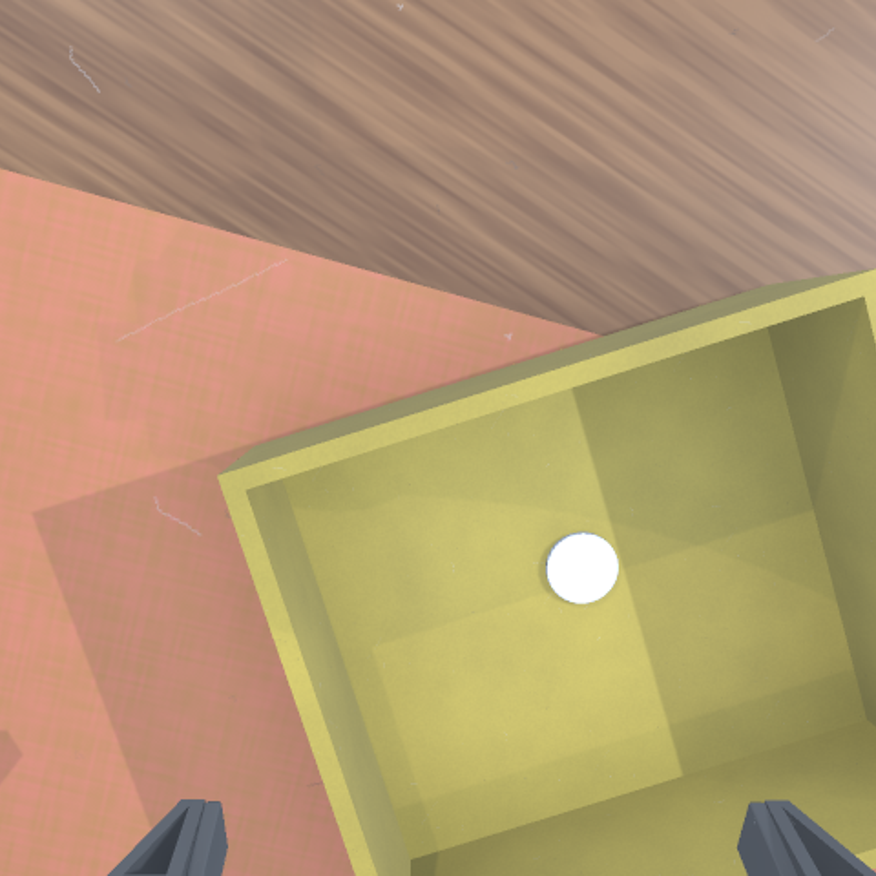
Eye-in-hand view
* **the bin at 699,636 L/R of the fingertips:** Right
* **the coin at 581,568 distance (gripper tips):** 5 in
* **lateral correction for the spot at 595,300:** Right
* **the spot at 595,300 vertical misalignment, end effector frame:** 1 in up
